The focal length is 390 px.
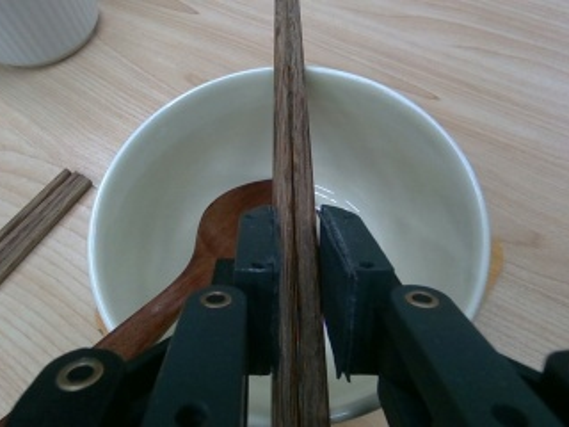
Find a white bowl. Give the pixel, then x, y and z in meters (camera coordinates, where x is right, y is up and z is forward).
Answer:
[384,152], at (0.038, 0.024, 0.150)

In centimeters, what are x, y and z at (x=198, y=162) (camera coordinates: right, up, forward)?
(-3.5, 2.1, 15.7)

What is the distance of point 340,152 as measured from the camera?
16.3 centimetres

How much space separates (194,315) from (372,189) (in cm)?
11.3

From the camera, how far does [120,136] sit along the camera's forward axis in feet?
0.733

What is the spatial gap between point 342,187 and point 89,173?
5.56 inches

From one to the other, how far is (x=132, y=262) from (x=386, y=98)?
10.6 cm

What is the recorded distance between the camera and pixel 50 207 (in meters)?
0.198

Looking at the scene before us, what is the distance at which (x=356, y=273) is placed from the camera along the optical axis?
74 millimetres

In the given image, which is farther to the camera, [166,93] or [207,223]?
[166,93]

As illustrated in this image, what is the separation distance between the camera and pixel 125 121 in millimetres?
228

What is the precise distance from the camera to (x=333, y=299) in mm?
83

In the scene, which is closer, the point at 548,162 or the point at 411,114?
the point at 411,114

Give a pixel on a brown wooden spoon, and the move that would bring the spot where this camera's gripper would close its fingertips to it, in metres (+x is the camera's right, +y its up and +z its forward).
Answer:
[221, 221], offset (-0.026, 0.004, 0.027)

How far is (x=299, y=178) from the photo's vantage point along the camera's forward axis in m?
0.104

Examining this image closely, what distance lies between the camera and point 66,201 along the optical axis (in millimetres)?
198

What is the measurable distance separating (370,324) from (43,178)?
0.684 feet

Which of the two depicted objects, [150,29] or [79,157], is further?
[150,29]

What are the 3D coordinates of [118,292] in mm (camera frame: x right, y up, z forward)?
(-50, -24, 115)
